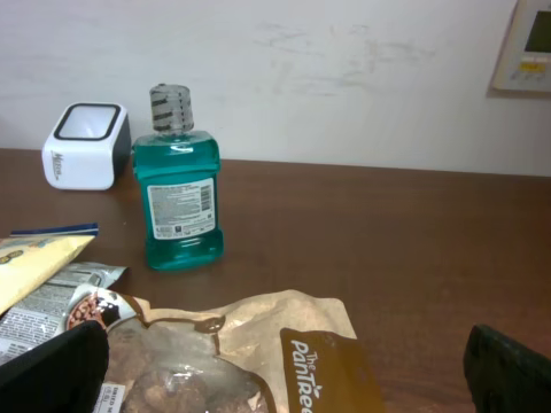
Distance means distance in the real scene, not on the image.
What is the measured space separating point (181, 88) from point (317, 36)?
316 millimetres

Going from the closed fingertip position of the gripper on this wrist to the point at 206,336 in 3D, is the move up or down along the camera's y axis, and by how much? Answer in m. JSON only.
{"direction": "down", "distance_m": 0.060}

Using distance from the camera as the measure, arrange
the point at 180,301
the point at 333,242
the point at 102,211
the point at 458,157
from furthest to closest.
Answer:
1. the point at 458,157
2. the point at 102,211
3. the point at 333,242
4. the point at 180,301

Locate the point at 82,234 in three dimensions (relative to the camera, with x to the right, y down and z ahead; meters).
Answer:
(-0.168, 0.025, 0.328)

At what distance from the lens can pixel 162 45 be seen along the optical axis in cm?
55.0

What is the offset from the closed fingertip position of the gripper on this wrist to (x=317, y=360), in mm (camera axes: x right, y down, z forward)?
(26, 70, 157)

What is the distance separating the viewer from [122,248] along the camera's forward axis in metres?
0.41

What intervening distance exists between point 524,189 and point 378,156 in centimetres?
23.8

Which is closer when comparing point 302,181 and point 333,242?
point 333,242

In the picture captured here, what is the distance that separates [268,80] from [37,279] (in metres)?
0.41

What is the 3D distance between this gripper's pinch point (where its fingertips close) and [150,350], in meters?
0.19

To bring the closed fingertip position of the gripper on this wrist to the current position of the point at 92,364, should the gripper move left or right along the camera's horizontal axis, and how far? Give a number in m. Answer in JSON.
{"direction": "left", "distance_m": 0.046}

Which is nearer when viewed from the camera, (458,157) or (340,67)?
(340,67)

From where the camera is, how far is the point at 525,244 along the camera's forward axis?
44.8 centimetres

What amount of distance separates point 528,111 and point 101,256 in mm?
660

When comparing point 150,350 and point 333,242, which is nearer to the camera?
point 150,350

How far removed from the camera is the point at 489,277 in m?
0.39

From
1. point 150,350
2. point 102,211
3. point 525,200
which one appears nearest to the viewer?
point 150,350

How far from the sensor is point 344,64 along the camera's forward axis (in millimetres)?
560

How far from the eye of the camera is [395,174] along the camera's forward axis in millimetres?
610

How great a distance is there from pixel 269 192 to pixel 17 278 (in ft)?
1.05

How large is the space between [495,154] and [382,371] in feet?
1.66

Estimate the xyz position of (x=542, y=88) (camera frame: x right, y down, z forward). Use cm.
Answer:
(42.0, -18.5, 56.9)

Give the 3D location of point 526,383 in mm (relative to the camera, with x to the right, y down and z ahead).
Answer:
(48, 34, 70)

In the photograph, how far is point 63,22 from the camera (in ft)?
1.76

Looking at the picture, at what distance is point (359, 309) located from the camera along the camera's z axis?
0.34 m

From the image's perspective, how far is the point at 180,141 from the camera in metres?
0.32
